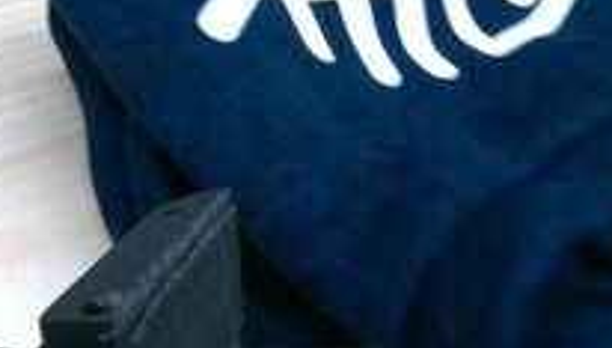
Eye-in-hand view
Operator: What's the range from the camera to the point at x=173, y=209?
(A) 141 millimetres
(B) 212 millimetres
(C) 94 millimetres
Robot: C
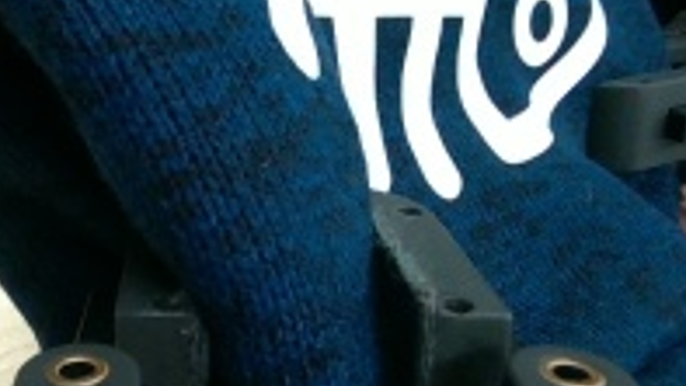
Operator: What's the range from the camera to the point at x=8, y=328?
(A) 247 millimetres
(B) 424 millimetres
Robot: A
